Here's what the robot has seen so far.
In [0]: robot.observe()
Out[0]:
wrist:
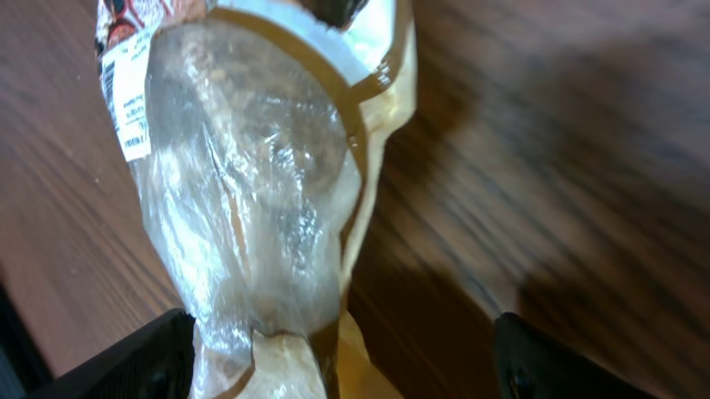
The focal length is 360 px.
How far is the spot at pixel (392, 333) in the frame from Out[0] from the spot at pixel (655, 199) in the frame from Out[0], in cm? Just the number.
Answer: 8.5
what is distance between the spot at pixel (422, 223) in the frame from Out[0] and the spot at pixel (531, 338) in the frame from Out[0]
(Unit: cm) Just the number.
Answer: 4.6
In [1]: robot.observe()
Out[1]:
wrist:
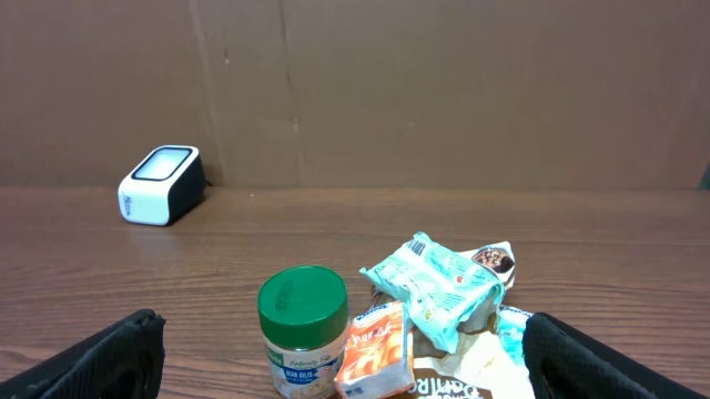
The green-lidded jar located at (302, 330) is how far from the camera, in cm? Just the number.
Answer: 23.5
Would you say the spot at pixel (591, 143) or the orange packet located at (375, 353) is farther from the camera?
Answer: spot at pixel (591, 143)
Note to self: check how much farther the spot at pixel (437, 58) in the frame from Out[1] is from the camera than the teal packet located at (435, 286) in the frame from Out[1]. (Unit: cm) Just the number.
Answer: 24.1
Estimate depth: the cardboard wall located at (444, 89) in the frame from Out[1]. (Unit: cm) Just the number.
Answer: 55.0
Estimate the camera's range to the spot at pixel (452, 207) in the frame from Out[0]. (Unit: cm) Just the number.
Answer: 10.8
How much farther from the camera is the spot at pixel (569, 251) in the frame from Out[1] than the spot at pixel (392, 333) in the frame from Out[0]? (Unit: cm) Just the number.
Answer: 30.9
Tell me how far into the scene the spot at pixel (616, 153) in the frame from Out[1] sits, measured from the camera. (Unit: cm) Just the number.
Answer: 56.1
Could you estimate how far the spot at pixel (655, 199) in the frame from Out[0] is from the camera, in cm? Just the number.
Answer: 8.4
